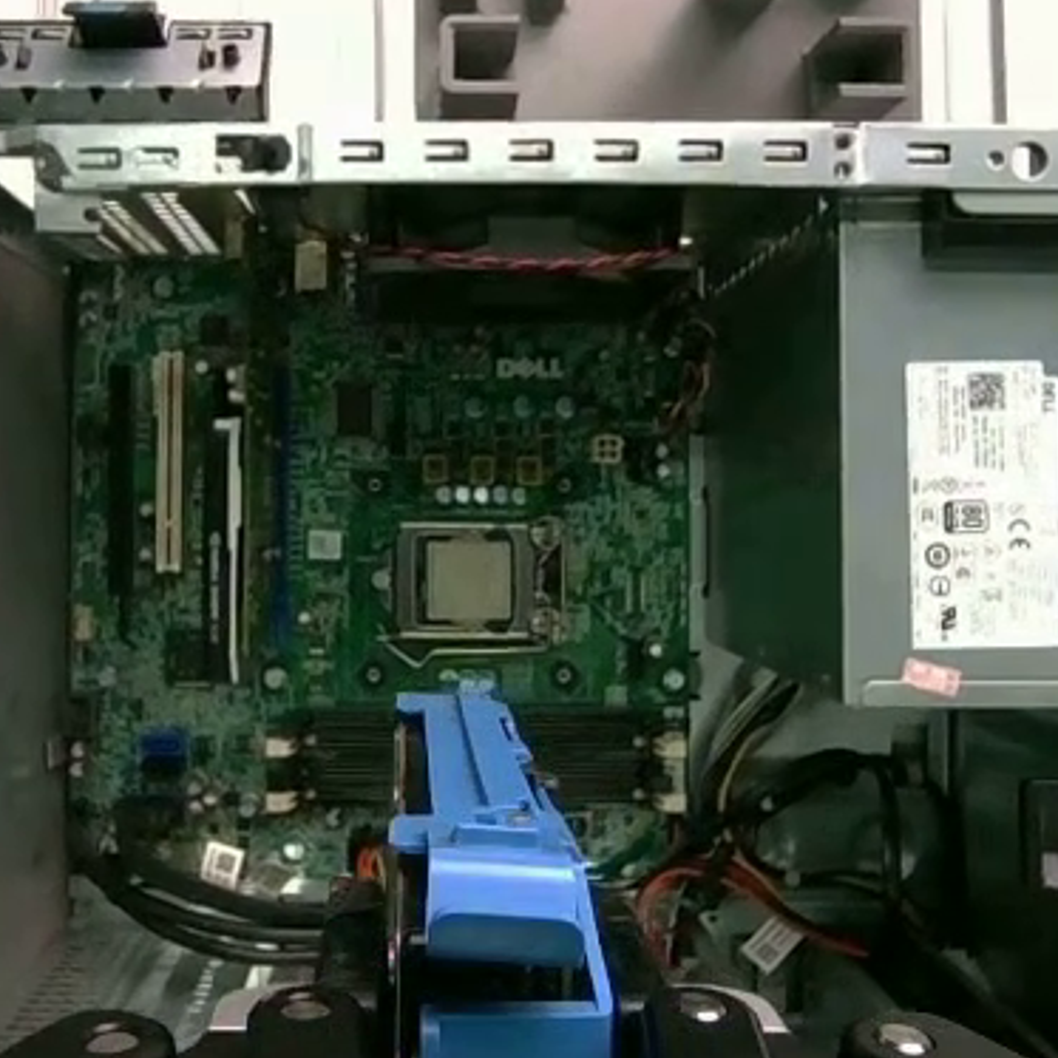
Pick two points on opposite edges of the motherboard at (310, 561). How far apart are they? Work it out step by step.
Real size ≈ 24.1 cm
Endpoints: (75, 559), (688, 565)
Size in pixels = √((688 − 75)² + (565 − 559)²) = 613 px
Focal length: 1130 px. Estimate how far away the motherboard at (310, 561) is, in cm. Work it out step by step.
Depth = focal length × real size / size in pixels = 1130 × 24.1 / 613 = 44.4 cm
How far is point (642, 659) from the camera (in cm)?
43.6
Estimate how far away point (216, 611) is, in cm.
37.1
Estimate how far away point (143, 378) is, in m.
0.443
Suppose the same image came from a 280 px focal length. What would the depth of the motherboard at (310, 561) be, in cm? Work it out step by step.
Depth = focal length × real size / size in pixels = 280 × 24.1 / 613 = 11.0 cm
